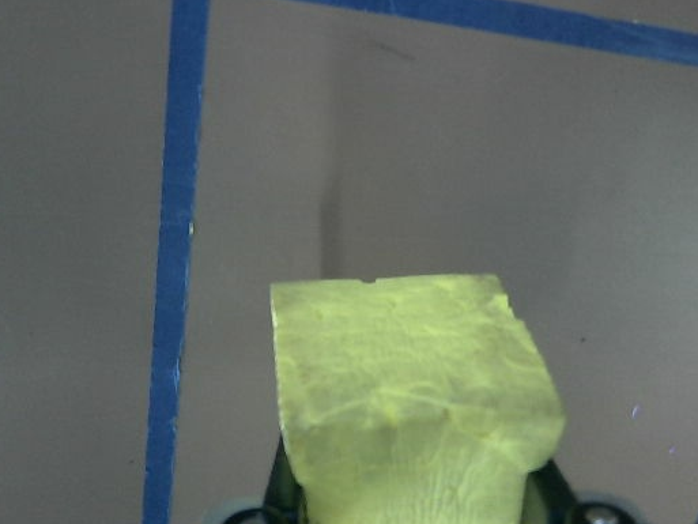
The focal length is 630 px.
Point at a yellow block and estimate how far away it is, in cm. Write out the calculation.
Location: (422, 410)
Edge pixels: (282, 426), (562, 413)
Size in pixels = sqrt((562 - 282)^2 + (426 - 413)^2) = 280 px
Actual size ≈ 5.6 cm
Distance from the camera = focal length * actual size / size in pixels = 630 * 5.6 / 280 = 12.6 cm
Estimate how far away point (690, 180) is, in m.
0.223
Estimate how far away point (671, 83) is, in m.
0.209
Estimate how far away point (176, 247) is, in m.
0.202
